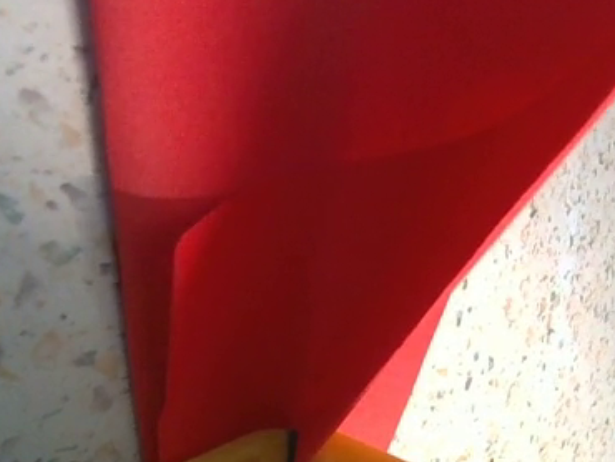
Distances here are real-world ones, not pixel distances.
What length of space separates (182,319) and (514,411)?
110 mm

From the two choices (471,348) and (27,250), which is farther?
(471,348)

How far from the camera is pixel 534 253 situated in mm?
156

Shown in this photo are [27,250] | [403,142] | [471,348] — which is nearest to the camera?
[27,250]

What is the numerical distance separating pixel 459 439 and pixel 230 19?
0.104m

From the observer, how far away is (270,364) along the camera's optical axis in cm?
8.5

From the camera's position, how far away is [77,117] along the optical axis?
0.067m

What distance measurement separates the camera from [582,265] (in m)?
0.181

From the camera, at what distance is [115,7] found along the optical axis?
67 millimetres

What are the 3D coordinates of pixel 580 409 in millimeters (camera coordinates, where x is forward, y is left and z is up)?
(196, -82, -54)

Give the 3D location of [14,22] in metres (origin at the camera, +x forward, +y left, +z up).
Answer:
(0.061, 0.028, 0.020)

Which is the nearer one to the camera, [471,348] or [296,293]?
[296,293]

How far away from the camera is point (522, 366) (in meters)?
0.160

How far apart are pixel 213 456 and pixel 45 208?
0.036 m

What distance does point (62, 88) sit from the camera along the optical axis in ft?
0.215

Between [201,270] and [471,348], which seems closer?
[201,270]

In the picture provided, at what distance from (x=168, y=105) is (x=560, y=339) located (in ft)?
0.462

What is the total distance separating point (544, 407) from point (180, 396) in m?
0.126

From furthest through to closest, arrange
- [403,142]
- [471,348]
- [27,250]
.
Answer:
[471,348] > [403,142] > [27,250]

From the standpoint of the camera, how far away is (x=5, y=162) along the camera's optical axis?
62 millimetres

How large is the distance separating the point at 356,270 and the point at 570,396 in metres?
0.132

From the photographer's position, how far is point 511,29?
7.8 cm

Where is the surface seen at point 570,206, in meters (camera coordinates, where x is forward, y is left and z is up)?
(0.169, -0.068, 0.006)
